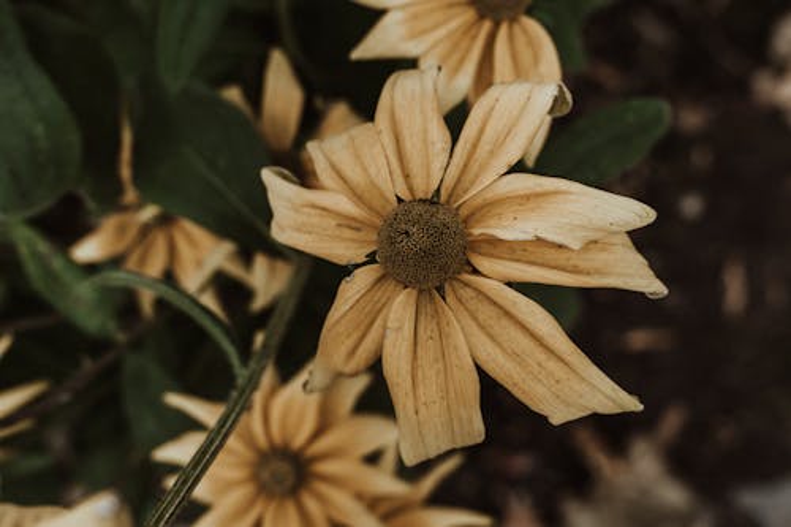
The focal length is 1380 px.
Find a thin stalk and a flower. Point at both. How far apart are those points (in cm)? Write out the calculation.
Thin stalk: pixel (234, 401), depth: about 28.4 cm
Flower: pixel (456, 260), depth: about 27.4 cm
Offset across the image: about 5.4 cm
Depth offset = 28.4 - 27.4 = 1.0 cm
Distance = sqrt(offset across the image^2 + depth offset^2) = sqrt(5.4^2 + 1.0^2) = 5.5 cm
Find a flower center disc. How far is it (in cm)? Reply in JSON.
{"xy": [423, 244], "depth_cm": 26.9}
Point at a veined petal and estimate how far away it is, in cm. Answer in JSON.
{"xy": [568, 263], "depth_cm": 27.0}
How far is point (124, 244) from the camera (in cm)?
38.4
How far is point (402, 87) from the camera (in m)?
0.28
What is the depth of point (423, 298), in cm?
27.9
